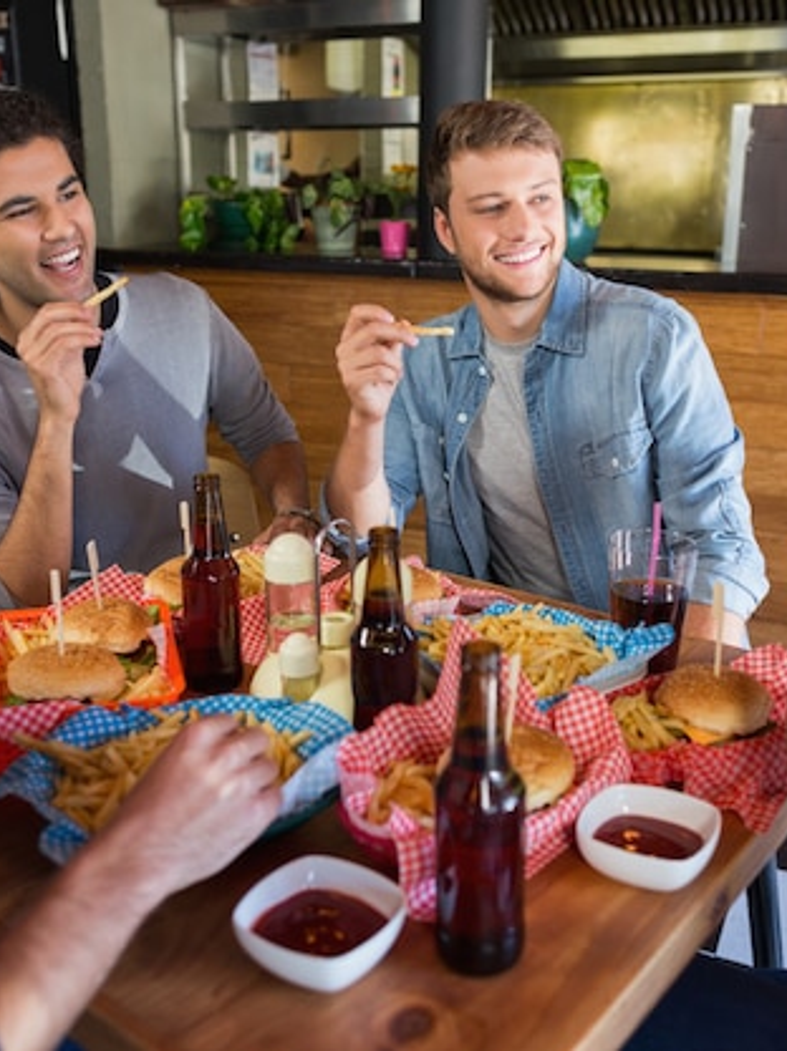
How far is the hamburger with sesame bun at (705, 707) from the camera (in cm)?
127.3
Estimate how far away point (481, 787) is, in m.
0.950
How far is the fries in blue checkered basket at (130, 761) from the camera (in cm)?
115.1
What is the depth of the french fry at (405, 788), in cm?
110.3
